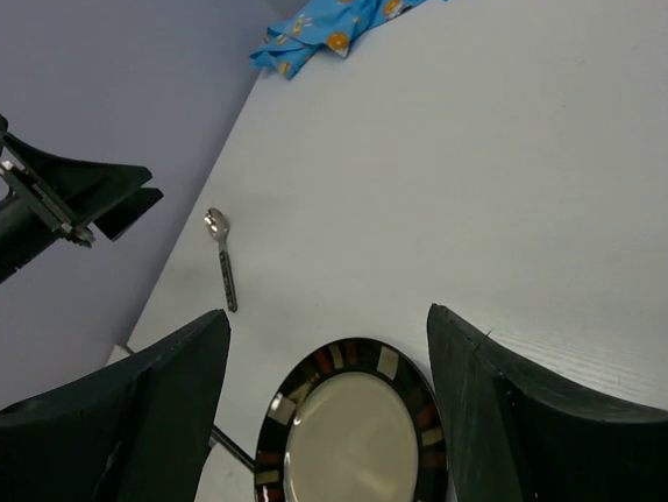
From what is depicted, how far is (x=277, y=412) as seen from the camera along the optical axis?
49.2cm

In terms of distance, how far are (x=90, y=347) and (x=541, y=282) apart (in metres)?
0.780

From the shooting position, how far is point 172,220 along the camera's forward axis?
0.889 m

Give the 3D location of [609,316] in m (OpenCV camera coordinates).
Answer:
(0.205, 0.048, 0.335)

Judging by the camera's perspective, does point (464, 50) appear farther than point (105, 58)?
No

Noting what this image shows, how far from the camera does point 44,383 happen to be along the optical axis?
79.7 centimetres

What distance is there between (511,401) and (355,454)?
15.25 inches

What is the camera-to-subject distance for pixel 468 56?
542mm

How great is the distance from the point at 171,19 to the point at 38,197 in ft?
1.764

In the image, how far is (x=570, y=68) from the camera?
1.447ft

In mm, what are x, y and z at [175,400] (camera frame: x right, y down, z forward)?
(-35, 32, 100)

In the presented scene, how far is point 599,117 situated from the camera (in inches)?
15.82

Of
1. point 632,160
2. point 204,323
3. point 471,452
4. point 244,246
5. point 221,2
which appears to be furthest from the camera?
point 221,2

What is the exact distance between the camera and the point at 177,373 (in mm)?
101

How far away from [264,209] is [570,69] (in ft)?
1.454

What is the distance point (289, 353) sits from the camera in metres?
0.545

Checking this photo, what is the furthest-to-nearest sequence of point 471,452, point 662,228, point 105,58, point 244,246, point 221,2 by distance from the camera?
point 221,2 → point 105,58 → point 244,246 → point 662,228 → point 471,452

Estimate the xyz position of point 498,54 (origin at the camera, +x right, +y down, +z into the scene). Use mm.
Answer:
(186, -222, 513)

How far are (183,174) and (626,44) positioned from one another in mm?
731

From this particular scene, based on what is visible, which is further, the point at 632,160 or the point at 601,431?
the point at 632,160

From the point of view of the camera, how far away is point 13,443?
2.07 inches

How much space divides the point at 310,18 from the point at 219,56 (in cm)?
21.0

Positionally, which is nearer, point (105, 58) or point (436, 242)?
point (436, 242)
